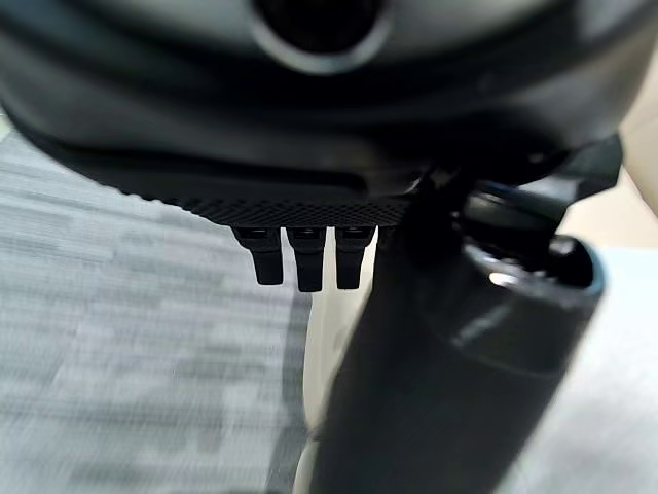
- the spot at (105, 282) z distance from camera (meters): 0.666
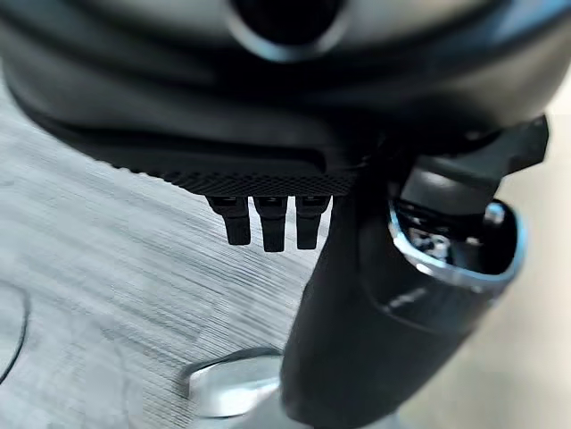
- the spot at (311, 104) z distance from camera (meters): 0.051
